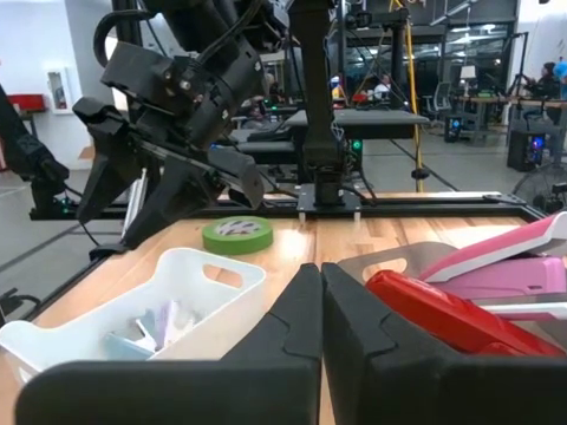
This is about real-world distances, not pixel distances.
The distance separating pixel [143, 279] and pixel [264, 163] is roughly 0.8 m.
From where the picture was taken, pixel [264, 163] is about 1.3 m away.
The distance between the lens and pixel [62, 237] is 2.8 m.
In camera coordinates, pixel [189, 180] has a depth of 0.3 m.
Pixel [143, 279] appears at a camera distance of 0.5 m.
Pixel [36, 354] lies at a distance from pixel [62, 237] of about 2.8 m.
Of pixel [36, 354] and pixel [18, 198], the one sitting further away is pixel [18, 198].
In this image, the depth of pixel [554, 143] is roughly 3.7 m.
